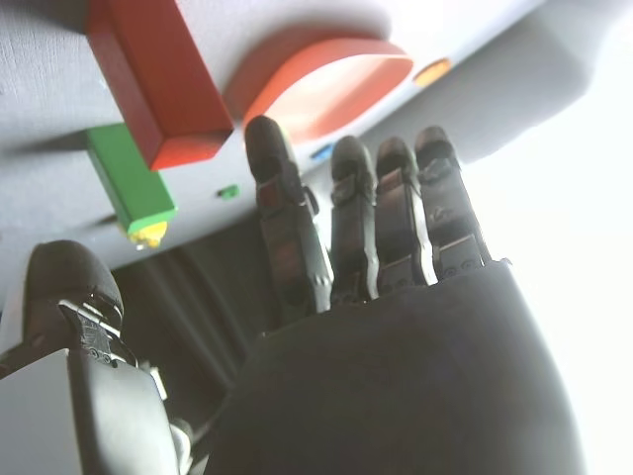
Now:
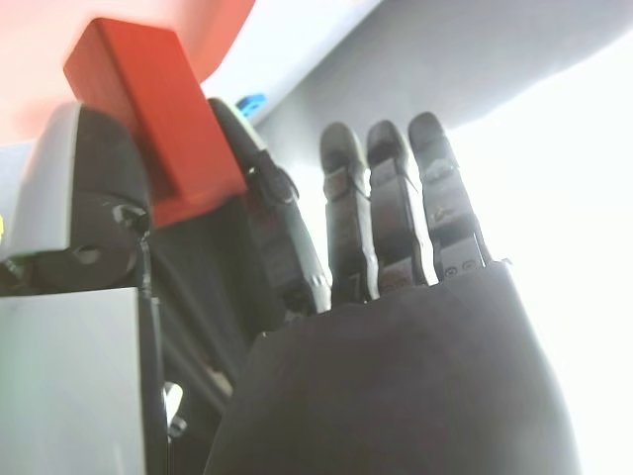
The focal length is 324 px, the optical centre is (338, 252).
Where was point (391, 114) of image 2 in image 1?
hidden
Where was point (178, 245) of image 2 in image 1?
[226, 273]
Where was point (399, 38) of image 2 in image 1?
[436, 106]
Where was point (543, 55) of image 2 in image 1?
[530, 115]
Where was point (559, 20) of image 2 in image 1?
[539, 95]
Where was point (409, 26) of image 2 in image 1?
[444, 99]
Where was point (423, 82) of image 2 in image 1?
[452, 133]
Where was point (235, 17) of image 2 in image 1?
[380, 91]
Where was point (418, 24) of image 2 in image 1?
[450, 98]
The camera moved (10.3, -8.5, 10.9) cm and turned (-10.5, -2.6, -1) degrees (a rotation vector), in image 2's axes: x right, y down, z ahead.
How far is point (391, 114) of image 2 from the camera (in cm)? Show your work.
In image 1: hidden, so can't triangulate
Depth ≈ 33.1 cm
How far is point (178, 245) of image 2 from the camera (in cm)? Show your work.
In image 1: (226, 273)
Lens distortion: small
With the camera's turn undone = (226, 273) rotated by (10.5, 2.6, 1) degrees = (242, 212)
Parallax in x = 242 − 178 = 64 px
Pixels from centre = 242 − 338 = -96 px
Depth = (focal length × move right − pixels from centre × move ahead) ÷ parallax = (324 × 10.3 − (-96) × 10.9) ÷ 64 = (3337.2 − (-1046.4)) ÷ 64 = 4383.6 ÷ 64 = 68.5 cm
